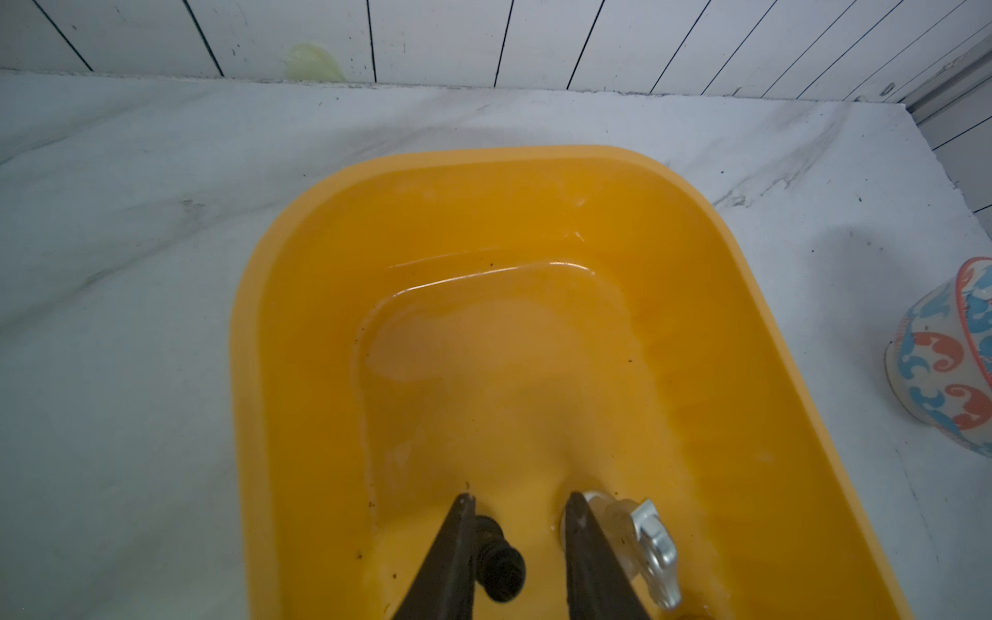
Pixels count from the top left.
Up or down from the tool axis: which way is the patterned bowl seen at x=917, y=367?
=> down
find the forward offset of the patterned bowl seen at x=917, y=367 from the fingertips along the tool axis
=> 10.7 cm
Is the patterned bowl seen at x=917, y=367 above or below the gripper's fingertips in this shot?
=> above
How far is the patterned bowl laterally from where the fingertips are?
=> right: 23.9 cm
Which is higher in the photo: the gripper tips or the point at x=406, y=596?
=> the gripper tips
